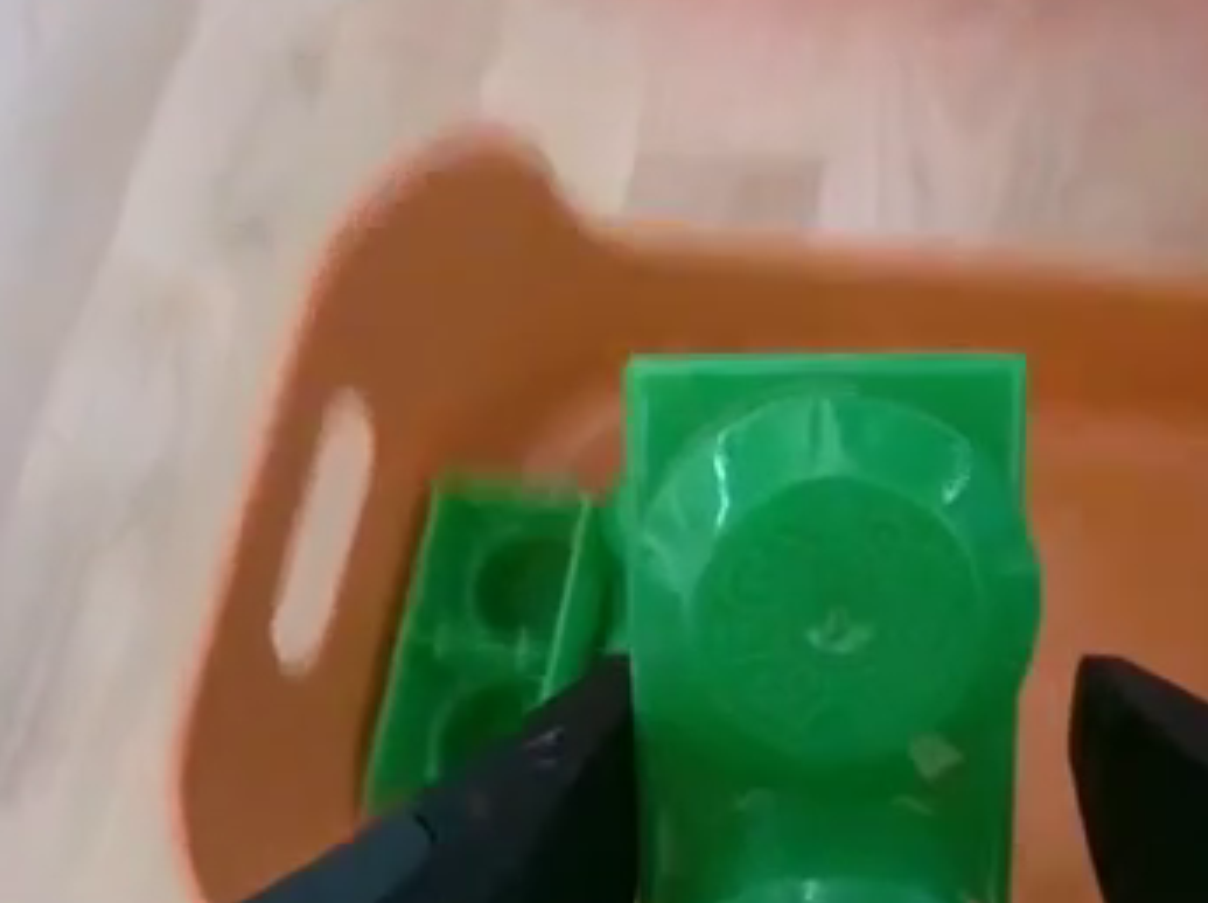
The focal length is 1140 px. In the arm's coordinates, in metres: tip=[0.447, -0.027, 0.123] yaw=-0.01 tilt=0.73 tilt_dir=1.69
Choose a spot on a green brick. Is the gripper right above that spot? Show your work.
Green brick: pixel (828, 649)
Spot straight below the gripper: (861, 730)
Gap right in the image ≈ -0.002 m
Gap up in the image ≈ 0.000 m
Image right, in the arm's axes = (cos(yaw), sin(yaw)) = (cos(-0.01), sin(-0.01)) = (1.000, -0.010)
Image up, in the arm's axes = (-sin(yaw), cos(yaw)) = (0.010, 1.000)
Move = gap right × image right + gap up × image up = -0.002 × (1.000, -0.010) + 0.000 × (0.010, 1.000) = (-0.002, 0.000) m
New position = tip + move = (0.447, -0.027) + (-0.002, 0.000) = (0.445, -0.027) m
Distance to move = √((-0.002)² + 0.000²) = 0.002 m
Lined up (within 0.02 m)? 0.002 < 0.02, so yes
